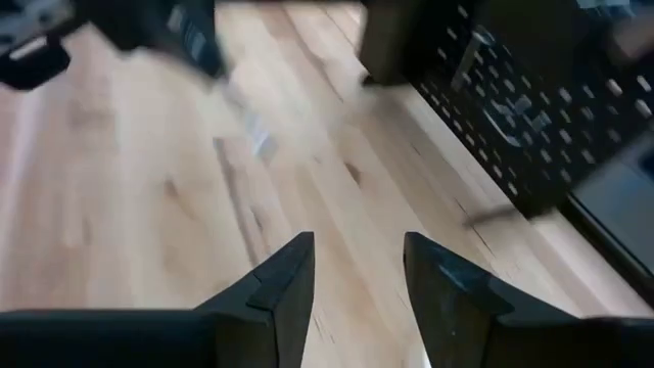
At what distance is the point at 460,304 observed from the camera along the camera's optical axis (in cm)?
6.8

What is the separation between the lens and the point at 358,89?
47.5 cm

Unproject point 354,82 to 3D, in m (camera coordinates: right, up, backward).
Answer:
(0.039, 0.153, -0.487)

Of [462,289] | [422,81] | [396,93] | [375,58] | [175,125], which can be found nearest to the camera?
[462,289]

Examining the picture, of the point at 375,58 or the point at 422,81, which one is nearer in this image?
the point at 375,58

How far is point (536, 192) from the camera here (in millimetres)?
327

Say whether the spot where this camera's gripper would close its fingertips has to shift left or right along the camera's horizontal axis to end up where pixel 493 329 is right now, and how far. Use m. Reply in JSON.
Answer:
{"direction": "right", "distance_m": 0.019}

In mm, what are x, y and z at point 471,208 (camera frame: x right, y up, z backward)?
(162, -25, -370)

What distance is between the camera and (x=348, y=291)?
282 millimetres

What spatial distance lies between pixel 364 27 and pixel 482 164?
0.217 m

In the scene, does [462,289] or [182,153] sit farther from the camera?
[182,153]

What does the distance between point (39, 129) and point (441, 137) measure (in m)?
0.458

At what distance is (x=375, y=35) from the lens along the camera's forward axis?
15.19 inches

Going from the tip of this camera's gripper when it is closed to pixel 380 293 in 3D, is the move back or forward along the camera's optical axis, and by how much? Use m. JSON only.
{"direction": "forward", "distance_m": 0.177}

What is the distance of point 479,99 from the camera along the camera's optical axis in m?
0.367

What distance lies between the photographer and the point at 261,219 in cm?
31.1

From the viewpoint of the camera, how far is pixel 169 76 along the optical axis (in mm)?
418

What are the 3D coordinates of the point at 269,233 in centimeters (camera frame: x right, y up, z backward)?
(-5.4, -4.4, -30.3)

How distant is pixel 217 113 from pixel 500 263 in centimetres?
35.1

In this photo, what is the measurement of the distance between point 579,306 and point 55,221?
480mm

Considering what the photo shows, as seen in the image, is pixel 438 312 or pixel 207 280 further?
pixel 207 280

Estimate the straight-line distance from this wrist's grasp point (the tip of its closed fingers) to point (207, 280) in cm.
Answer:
19.8

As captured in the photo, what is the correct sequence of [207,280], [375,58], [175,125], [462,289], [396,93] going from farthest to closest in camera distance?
[396,93] > [375,58] > [175,125] > [207,280] > [462,289]

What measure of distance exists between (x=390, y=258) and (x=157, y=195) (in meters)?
0.226

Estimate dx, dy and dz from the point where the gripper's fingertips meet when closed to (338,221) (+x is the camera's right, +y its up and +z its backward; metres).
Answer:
(0.000, -0.016, -0.217)

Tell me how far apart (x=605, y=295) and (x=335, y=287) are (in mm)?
277

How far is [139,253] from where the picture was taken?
0.270 meters
